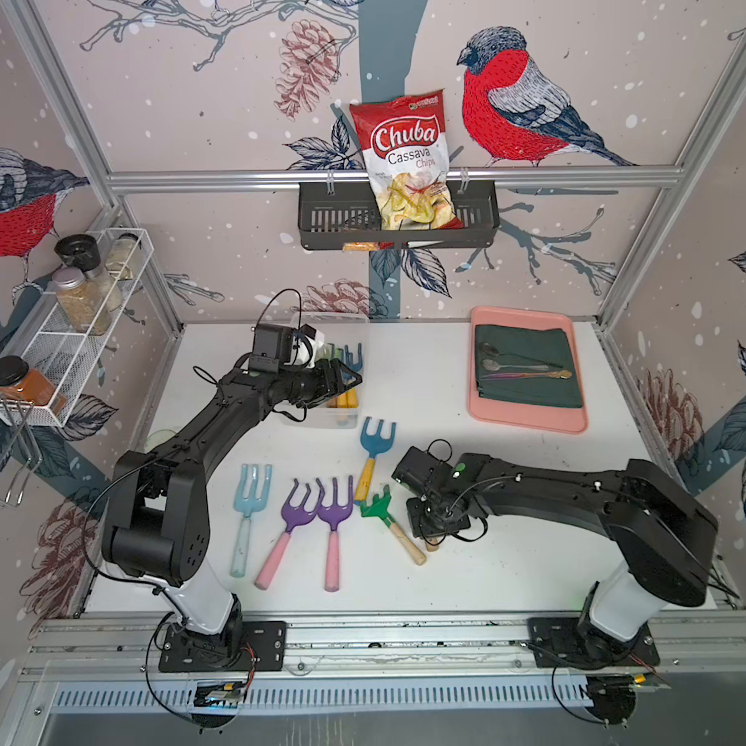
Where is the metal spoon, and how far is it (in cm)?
(489, 363), 111.0 cm
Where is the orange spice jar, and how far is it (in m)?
(12, 378), 0.599 m
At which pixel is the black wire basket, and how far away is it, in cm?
(328, 213), 96.2 cm
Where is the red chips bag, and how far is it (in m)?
(405, 140), 0.830 m
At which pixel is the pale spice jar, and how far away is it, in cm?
(121, 259), 85.8 cm
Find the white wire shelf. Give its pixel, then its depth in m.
(38, 376), 0.637 m
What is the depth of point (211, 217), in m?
1.05
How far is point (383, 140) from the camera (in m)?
0.83
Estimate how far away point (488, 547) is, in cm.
85.6
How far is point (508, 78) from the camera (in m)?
0.84
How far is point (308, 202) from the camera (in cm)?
95.5
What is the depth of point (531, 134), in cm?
91.6
